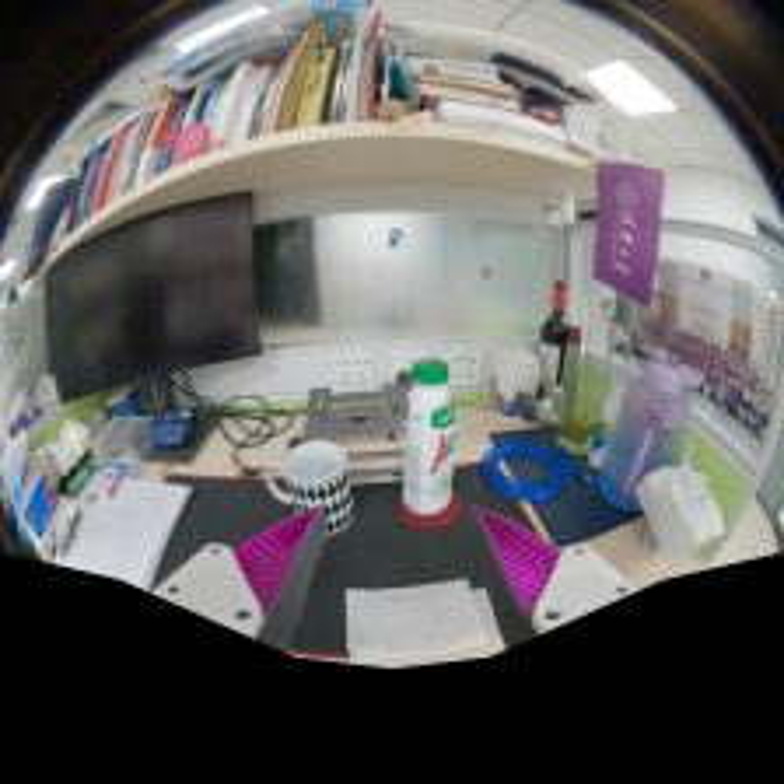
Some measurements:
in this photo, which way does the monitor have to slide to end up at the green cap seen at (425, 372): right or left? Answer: right
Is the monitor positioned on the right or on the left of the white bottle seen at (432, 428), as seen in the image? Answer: left
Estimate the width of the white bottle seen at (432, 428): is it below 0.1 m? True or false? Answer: True
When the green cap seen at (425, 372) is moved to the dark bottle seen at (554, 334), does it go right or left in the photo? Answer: right
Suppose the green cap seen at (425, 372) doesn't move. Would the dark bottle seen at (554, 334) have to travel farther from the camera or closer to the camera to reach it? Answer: closer
